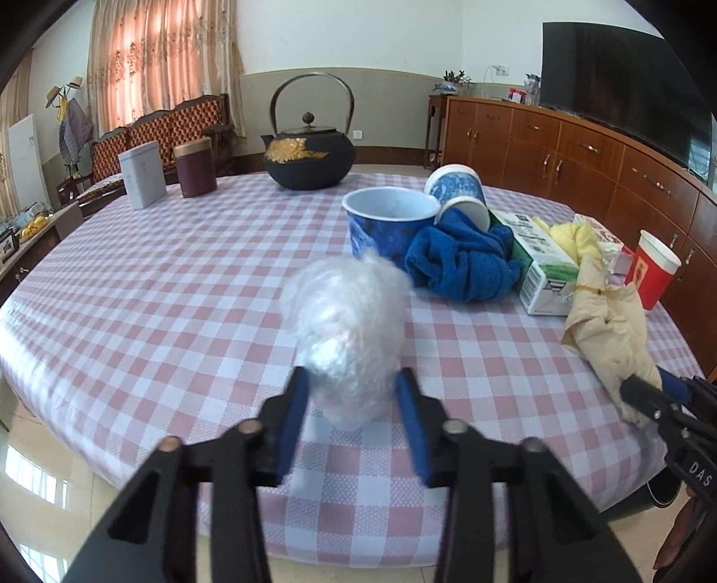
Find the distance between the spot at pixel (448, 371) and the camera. 148 millimetres
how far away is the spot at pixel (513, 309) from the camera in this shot 189 millimetres
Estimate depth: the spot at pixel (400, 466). 108 millimetres
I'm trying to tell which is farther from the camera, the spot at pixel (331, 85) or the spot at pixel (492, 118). The spot at pixel (331, 85)
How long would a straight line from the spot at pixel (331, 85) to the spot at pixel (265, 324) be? 2527 millimetres
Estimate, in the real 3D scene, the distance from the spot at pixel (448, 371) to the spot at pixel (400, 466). 63 millimetres
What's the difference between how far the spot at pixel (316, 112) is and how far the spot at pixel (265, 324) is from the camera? 1797 millimetres
